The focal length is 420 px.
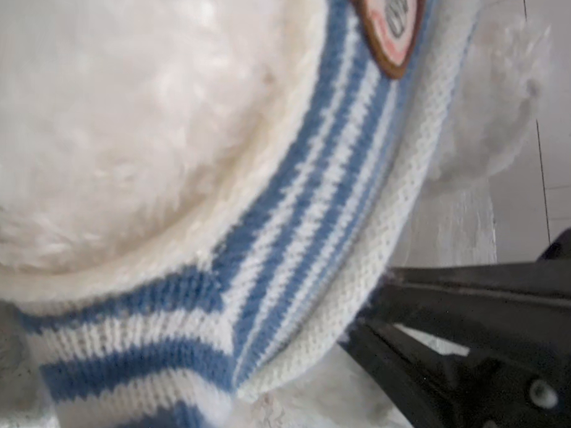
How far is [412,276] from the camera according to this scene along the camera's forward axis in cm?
15.7

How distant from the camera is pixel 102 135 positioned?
5.6cm

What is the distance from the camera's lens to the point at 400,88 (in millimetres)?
116

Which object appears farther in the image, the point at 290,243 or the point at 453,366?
the point at 453,366

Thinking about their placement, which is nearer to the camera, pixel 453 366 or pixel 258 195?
pixel 258 195

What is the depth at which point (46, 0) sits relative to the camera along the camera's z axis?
0.044 m

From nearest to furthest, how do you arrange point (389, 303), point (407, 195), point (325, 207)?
point (325, 207), point (407, 195), point (389, 303)

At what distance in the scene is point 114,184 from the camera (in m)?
0.061

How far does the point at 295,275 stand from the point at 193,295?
0.106 ft

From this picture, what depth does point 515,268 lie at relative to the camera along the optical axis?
16.1 cm

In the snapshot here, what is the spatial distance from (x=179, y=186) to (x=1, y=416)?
92 millimetres

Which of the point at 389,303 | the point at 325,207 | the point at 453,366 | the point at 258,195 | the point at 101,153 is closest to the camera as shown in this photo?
the point at 101,153

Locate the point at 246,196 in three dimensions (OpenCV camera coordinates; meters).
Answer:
(-0.008, -0.003, 0.077)

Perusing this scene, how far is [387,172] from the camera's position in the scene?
12.3 centimetres

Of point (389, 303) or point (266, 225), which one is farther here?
point (389, 303)

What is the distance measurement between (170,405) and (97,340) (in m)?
0.017

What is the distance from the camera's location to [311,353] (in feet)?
0.398

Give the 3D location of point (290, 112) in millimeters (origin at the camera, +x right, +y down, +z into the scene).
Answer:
(0, -17, 80)

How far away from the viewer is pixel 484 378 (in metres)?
0.168

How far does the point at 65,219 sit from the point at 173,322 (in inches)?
1.03

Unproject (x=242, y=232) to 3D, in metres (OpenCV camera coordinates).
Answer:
(-0.009, 0.003, 0.080)
